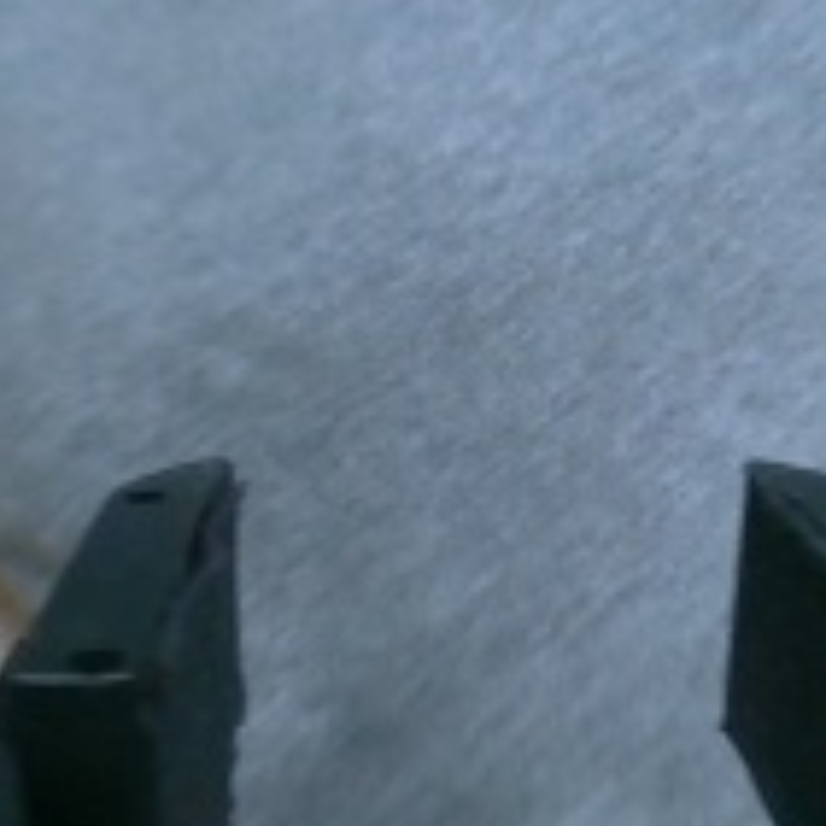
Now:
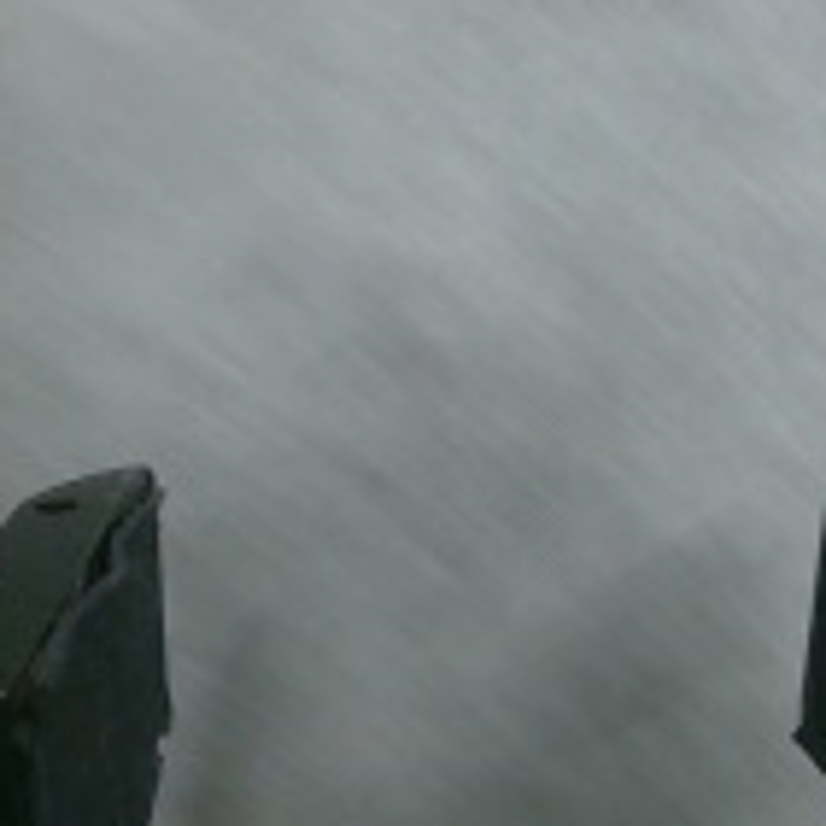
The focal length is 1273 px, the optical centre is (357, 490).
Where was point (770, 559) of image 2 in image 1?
out of view
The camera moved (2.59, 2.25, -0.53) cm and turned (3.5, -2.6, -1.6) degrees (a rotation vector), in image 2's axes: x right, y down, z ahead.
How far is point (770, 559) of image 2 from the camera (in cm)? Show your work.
Match in image 1: out of view, so can't triangulate
Depth ≈ 14.5 cm
